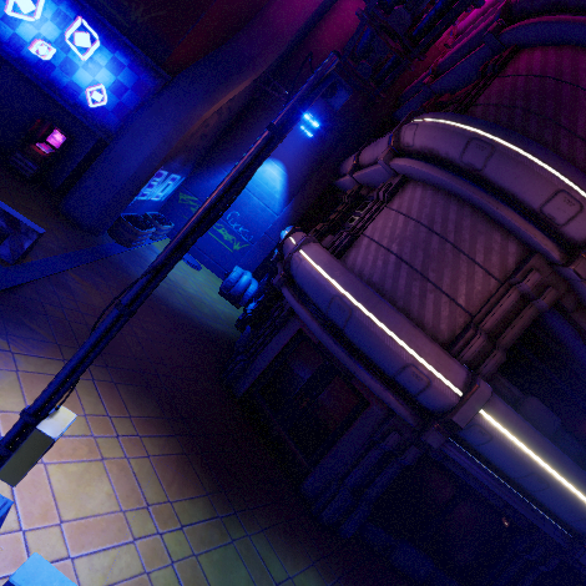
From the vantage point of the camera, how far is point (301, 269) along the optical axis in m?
10.2

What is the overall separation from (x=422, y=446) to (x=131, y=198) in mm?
11920

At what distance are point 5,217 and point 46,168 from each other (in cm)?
654

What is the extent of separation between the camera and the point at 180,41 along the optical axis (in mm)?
13831

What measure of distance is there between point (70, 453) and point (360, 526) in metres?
6.81

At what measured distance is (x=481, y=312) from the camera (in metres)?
8.72

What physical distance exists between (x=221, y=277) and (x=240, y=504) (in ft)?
48.6

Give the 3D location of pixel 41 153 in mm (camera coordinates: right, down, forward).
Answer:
(-8317, -4715, 13771)

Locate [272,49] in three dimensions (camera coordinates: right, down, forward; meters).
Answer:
(-0.77, -9.75, 15.30)

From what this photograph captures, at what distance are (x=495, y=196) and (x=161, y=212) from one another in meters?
16.8

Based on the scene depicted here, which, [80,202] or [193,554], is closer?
[193,554]

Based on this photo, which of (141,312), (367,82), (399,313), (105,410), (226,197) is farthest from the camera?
(367,82)

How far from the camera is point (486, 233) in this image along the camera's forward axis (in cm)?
877

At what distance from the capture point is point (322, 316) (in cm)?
956

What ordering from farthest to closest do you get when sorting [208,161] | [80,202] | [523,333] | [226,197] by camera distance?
[208,161] > [80,202] > [523,333] > [226,197]

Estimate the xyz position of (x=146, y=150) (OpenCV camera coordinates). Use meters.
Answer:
(-4.74, -4.74, 13.21)

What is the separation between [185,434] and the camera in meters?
8.49

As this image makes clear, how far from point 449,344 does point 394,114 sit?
14.9 m

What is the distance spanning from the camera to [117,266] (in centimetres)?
1322

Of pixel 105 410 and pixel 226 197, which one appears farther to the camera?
pixel 105 410

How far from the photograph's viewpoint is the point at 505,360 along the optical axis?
9.39 meters

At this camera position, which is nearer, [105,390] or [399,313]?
[105,390]

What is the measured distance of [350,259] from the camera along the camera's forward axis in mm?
10604
